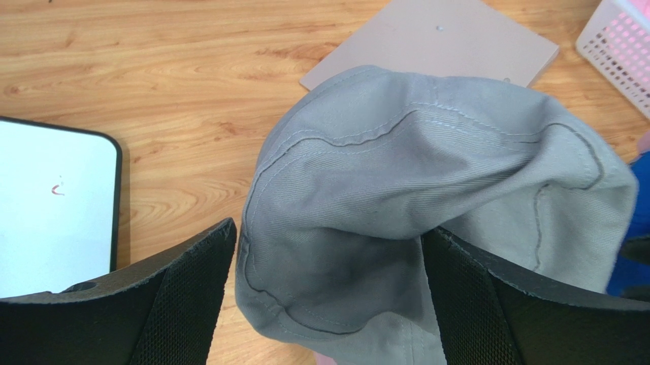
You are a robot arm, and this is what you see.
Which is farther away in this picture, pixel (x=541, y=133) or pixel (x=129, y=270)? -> pixel (x=541, y=133)
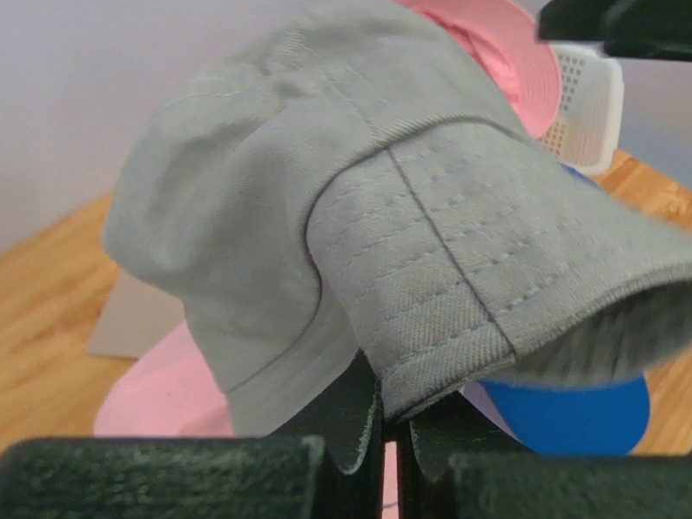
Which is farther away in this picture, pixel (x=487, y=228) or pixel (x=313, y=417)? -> pixel (x=487, y=228)
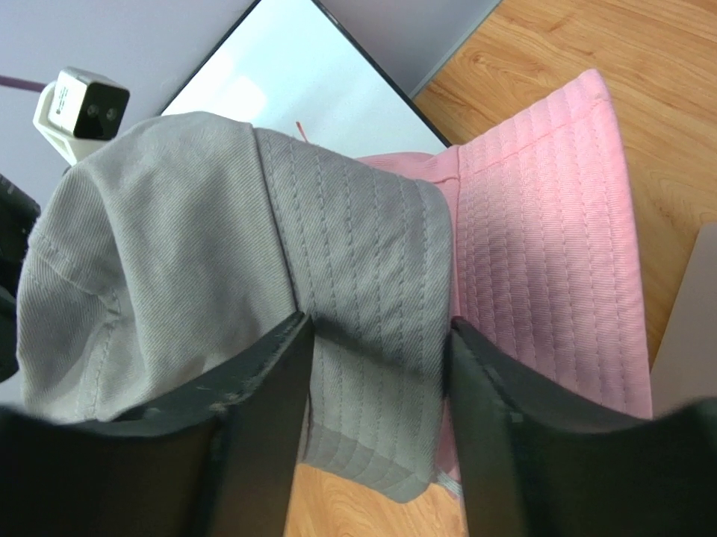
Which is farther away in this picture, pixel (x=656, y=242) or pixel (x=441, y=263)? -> pixel (x=656, y=242)
